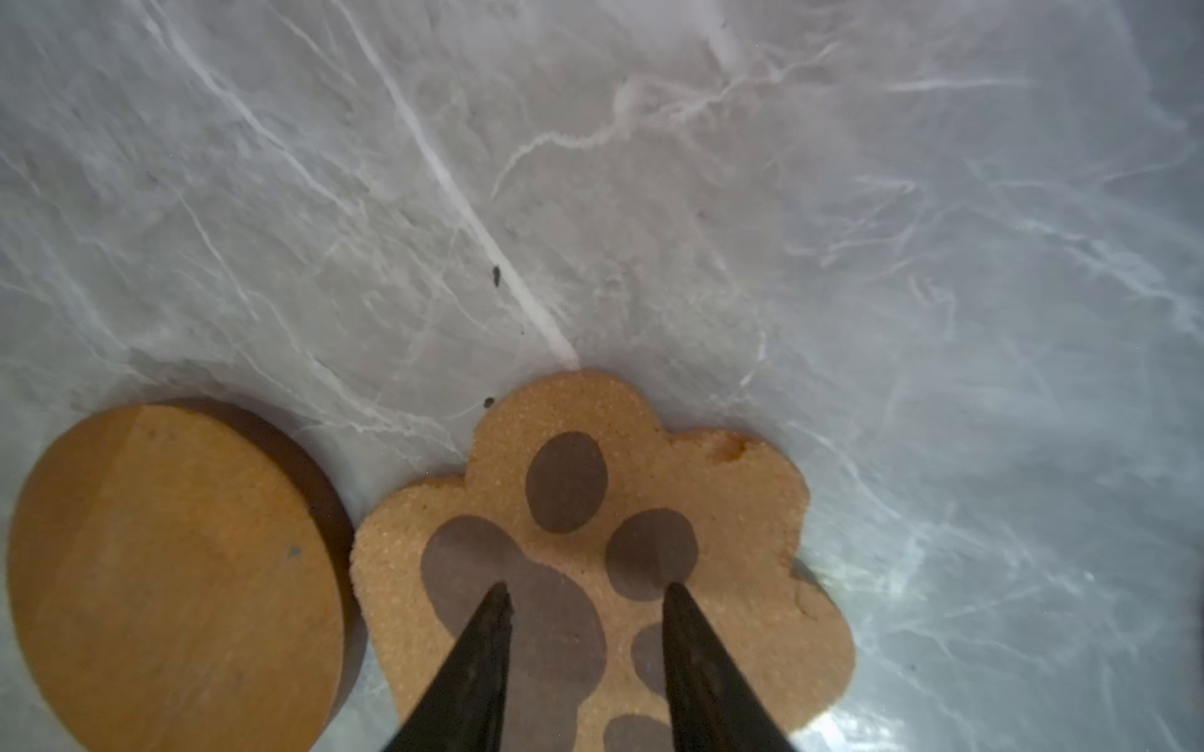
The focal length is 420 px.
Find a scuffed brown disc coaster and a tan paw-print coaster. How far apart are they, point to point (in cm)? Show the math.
Scuffed brown disc coaster: pixel (185, 617), depth ≈ 11.8 cm
Tan paw-print coaster: pixel (596, 507), depth ≈ 10.5 cm
Offset across the image ≈ 11.9 cm
Depth offset = 11.8 − 10.5 = 1.3 cm
Total distance = √(offset across the image² + depth offset²) = √(11.9² + 1.3²) = 12.0 cm
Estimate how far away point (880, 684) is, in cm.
10.5
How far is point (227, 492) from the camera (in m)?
0.113
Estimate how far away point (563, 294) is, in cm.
10.8
